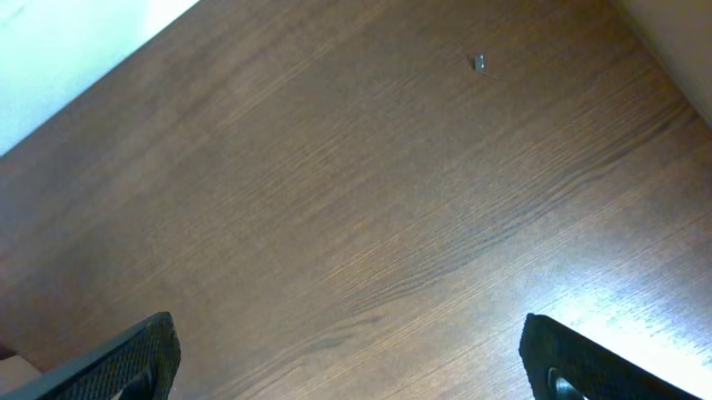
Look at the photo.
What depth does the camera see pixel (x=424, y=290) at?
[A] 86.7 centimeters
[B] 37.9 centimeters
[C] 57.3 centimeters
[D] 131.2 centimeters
B
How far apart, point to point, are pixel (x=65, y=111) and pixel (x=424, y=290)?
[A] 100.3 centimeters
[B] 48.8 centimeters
B
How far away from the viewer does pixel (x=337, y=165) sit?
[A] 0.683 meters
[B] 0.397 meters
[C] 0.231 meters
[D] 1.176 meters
B
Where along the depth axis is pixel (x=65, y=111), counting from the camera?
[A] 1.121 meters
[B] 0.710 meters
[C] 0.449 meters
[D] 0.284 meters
C
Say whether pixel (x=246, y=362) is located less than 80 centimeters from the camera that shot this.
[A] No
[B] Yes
B
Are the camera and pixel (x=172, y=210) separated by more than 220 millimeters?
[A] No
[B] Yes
B
